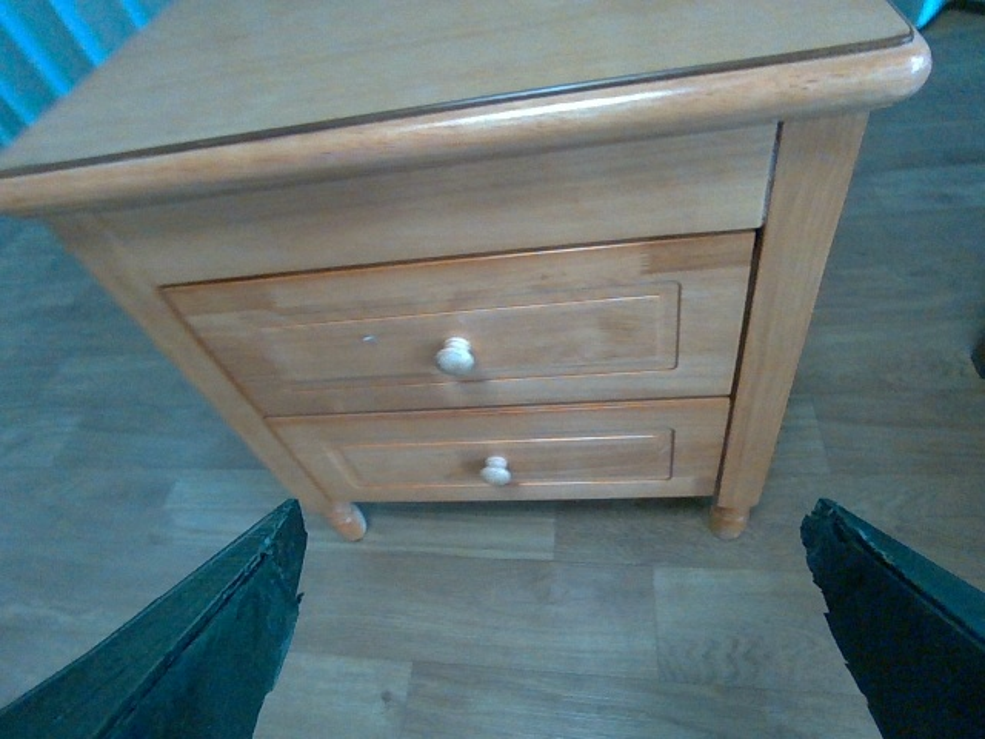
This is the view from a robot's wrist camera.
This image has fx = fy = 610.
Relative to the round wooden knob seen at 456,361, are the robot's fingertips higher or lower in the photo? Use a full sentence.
In the photo, the robot's fingertips appear lower than the round wooden knob seen at 456,361.
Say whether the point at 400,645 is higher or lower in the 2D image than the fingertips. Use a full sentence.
The point at 400,645 is lower in the 2D image.
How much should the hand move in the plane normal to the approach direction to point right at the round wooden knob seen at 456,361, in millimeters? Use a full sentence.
To line the gripper up with the round wooden knob seen at 456,361 in its own frame, it should move 34 millimeters left and 123 millimeters down.
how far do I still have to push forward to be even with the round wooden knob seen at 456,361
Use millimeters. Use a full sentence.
Ignoring sideways offset, the round wooden knob seen at 456,361 is ahead of the fingertips along the gripper's axis by 277 millimeters.
